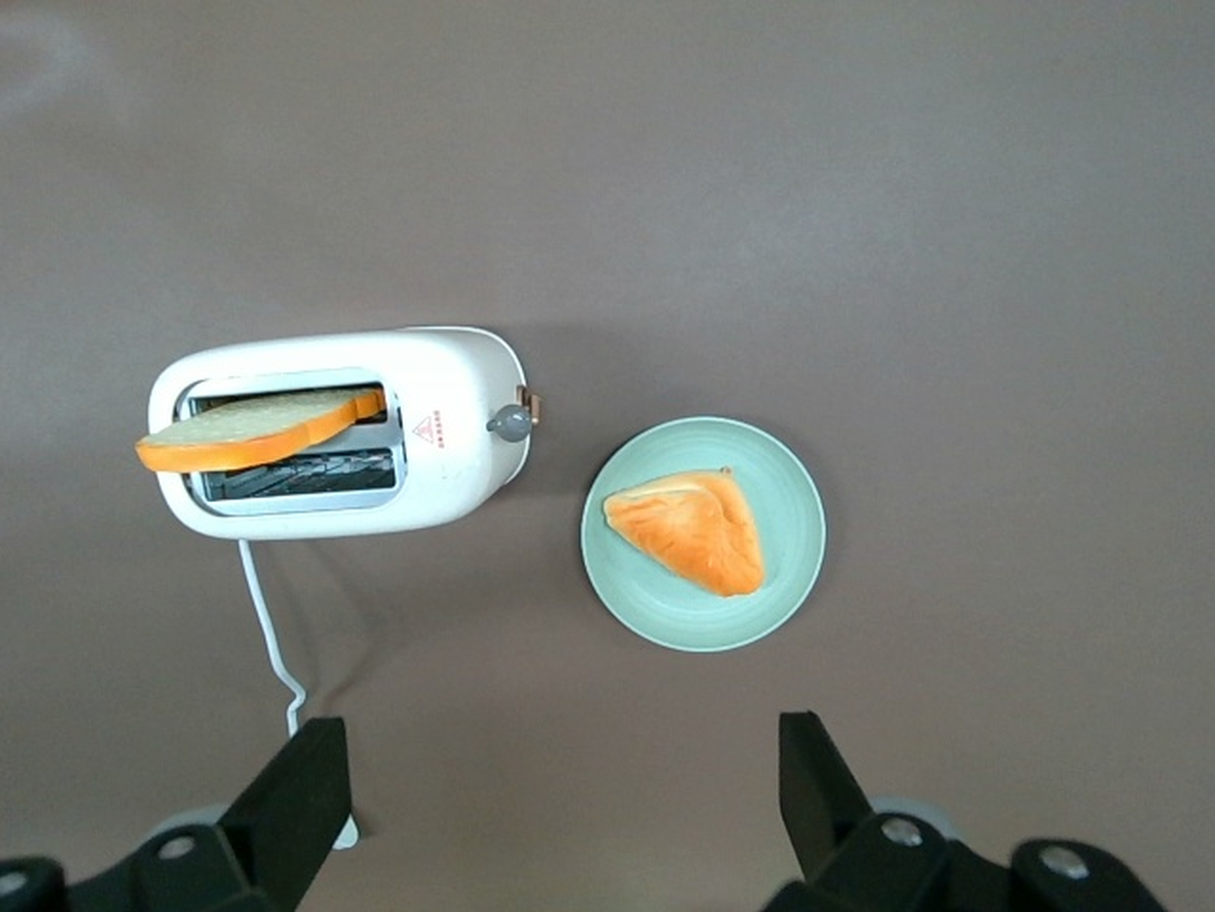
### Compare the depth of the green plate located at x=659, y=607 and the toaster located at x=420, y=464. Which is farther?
the green plate

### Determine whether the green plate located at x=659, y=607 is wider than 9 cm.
yes

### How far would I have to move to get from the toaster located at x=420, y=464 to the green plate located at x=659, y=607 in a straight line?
around 26.1 cm

